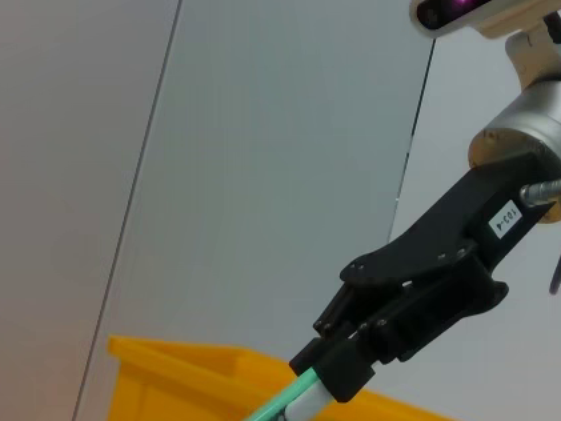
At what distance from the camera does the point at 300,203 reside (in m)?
0.78

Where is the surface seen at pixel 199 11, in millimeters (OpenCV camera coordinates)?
(-63, -155, 627)

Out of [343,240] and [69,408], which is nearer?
[69,408]

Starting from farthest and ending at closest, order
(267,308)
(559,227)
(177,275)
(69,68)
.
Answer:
1. (559,227)
2. (267,308)
3. (177,275)
4. (69,68)

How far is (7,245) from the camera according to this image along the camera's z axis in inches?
20.40

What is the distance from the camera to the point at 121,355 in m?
0.48

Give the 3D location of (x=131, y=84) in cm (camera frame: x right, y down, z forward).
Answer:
(-10.8, -9.1, 58.2)

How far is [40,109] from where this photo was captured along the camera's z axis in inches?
20.58

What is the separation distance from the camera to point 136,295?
618 millimetres

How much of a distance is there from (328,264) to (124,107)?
328 mm

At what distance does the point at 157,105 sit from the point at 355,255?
1.118 ft

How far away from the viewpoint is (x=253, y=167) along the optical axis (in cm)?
71.1

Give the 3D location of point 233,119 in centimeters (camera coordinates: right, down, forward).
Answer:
(-3.9, -7.7, 67.9)

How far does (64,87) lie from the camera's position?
1.758 ft

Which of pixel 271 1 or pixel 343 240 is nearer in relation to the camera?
pixel 271 1

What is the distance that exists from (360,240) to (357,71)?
0.18 metres

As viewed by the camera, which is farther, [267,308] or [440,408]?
[440,408]

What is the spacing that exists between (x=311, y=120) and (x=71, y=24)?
29.4 centimetres

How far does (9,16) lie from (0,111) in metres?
0.06

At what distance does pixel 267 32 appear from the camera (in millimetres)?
697

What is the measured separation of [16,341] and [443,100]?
22.61 inches

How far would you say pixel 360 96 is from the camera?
2.740 feet

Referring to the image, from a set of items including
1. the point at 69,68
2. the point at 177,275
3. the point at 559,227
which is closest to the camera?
the point at 69,68
